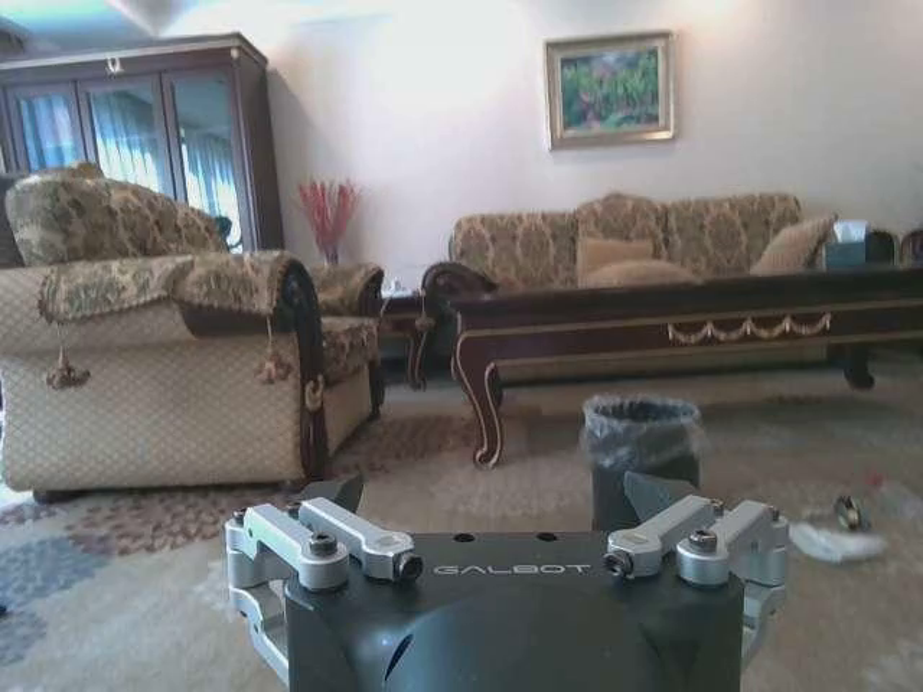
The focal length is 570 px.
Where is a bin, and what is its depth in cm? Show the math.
Location: (641, 450)
Endpoints: (590, 464), (700, 464)
Size in pixels = 700 - 590 = 110 px
Actual size: about 20.9 cm
Depth = focal length * actual size / size in pixels = 570 * 20.9 / 110 = 108.3 cm
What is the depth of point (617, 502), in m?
1.126
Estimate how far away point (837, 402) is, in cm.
212.8
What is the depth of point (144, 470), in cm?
158.4
